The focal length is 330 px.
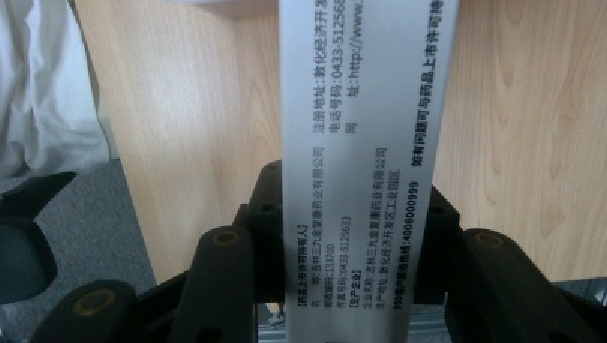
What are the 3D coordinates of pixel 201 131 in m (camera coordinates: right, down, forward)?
(-0.089, -0.035, 0.286)

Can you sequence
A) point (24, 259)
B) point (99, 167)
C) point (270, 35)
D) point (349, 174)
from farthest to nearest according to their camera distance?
point (99, 167) → point (24, 259) → point (270, 35) → point (349, 174)

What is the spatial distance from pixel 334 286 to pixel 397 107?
0.142 feet

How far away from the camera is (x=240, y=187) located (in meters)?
0.306

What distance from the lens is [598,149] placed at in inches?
12.29

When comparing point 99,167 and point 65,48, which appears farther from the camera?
point 99,167

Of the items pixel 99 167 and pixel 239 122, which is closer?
pixel 239 122

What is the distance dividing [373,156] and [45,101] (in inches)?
13.87

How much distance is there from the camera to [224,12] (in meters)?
0.253

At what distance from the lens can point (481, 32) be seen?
26.9cm

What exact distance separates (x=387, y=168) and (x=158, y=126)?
26.3cm

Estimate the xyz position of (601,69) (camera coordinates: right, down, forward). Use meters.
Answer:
(0.264, -0.090, 0.285)

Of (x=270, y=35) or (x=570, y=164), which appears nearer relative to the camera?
(x=270, y=35)

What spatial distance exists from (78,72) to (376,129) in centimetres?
33.3

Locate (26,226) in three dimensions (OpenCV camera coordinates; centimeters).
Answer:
(-26.0, 5.2, 30.5)

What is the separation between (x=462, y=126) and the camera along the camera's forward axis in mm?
297

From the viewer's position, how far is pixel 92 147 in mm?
353

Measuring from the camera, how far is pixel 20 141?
12.63 inches

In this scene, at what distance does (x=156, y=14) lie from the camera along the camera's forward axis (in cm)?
25.2

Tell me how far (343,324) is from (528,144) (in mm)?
311

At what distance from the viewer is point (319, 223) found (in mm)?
70

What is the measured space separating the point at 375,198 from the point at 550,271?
0.411 metres

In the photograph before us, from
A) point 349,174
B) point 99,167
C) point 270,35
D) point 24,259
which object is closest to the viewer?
point 349,174
